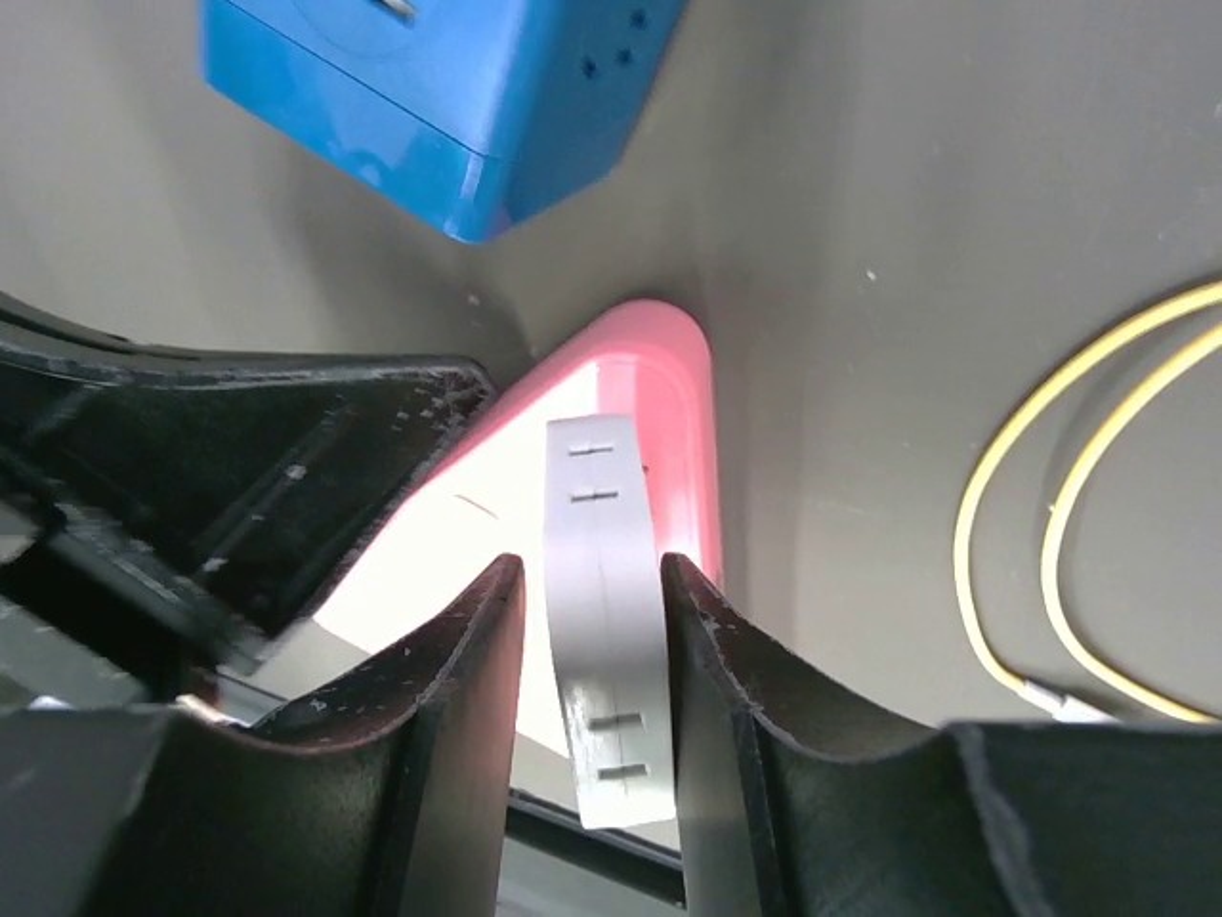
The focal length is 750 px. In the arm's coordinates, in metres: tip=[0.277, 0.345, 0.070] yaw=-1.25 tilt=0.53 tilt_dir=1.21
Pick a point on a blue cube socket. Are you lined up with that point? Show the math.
Blue cube socket: pixel (478, 109)
Spot straight below the gripper: (687, 439)
Error right in the picture ~ -0.015 m
Error up in the picture ~ 0.083 m
Picture right, in the arm's axes = (cos(yaw), sin(yaw)) = (cos(-1.25), sin(-1.25)) = (0.315, -0.949)
Picture up, in the arm's axes = (-sin(yaw), cos(yaw)) = (0.949, 0.315)
Move = error right * picture right + error up * picture up = -0.015 * (0.315, -0.949) + 0.083 * (0.949, 0.315) = (0.074, 0.040) m
Goal = tip + move = (0.277, 0.345) + (0.074, 0.040) = (0.351, 0.385) m
Length of the move = sqrt(0.074**2 + 0.040**2) = 0.084 m
Lined up (within 0.02 m)? 0.084 >= 0.02, so no
